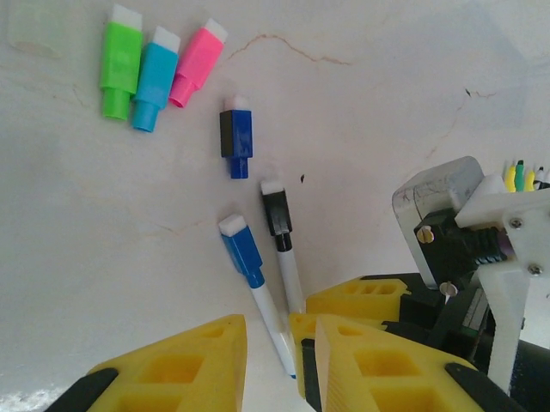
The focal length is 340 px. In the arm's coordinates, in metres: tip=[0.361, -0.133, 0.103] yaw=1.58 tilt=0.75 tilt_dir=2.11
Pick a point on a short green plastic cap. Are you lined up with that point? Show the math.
Short green plastic cap: pixel (119, 62)
Going straight down, the gripper lands at: (168, 268)
Offset right in the image ≈ -0.020 m
Offset up in the image ≈ 0.087 m
Image right, in the arm's axes = (cos(yaw), sin(yaw)) = (cos(1.58), sin(1.58)) = (-0.009, 1.000)
Image up, in the arm's axes = (-sin(yaw), cos(yaw)) = (-1.000, -0.009)
Move = offset right × image right + offset up × image up = -0.020 × (-0.009, 1.000) + 0.087 × (-1.000, -0.009) = (-0.087, -0.021) m
New position = tip + move = (0.361, -0.133) + (-0.087, -0.021) = (0.274, -0.154) m
Length of the move = √((-0.087)² + (-0.021)²) = 0.089 m
Lined up (within 0.02 m)? 0.089 ≥ 0.02, so no
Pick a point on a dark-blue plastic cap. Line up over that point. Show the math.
Dark-blue plastic cap: pixel (235, 137)
Going straight down, the gripper lands at: (168, 268)
Offset right in the image ≈ 0.031 m
Offset up in the image ≈ 0.060 m
Image right, in the arm's axes = (cos(yaw), sin(yaw)) = (cos(1.58), sin(1.58)) = (-0.009, 1.000)
Image up, in the arm's axes = (-sin(yaw), cos(yaw)) = (-1.000, -0.009)
Move = offset right × image right + offset up × image up = 0.031 × (-0.009, 1.000) + 0.060 × (-1.000, -0.009) = (-0.060, 0.030) m
New position = tip + move = (0.361, -0.133) + (-0.060, 0.030) = (0.301, -0.103) m
Length of the move = √((-0.060)² + 0.030²) = 0.067 m
Already lined up (within 0.02 m)? 0.067 ≥ 0.02, so no
